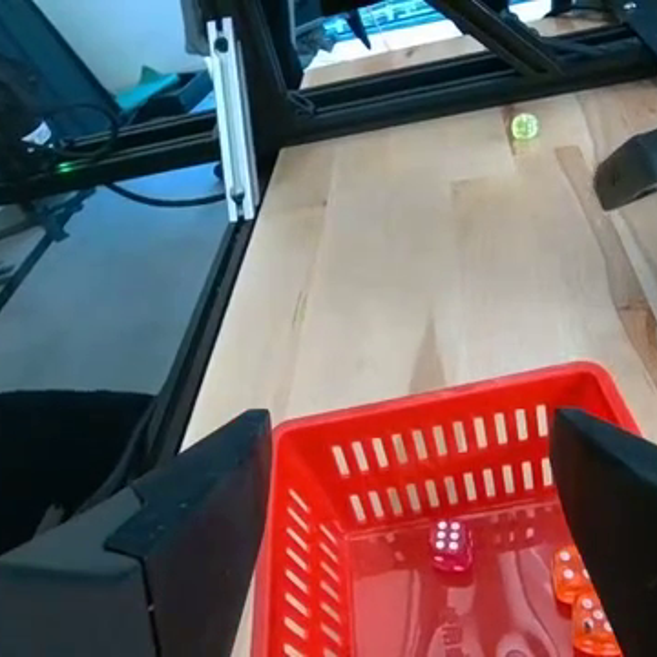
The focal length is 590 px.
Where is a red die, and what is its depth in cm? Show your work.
Location: (448, 544)
Edges: (451, 521), (451, 573)
Apparent size = 573 - 521 = 52 px
Actual size ≈ 1.8 cm
Depth = focal length × actual size / apparent size = 590 × 1.8 / 52 = 20.4 cm
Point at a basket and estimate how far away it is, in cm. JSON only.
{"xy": [444, 411], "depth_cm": 19.9}
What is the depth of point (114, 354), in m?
1.692
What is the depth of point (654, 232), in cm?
32.3
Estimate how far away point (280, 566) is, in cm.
17.2
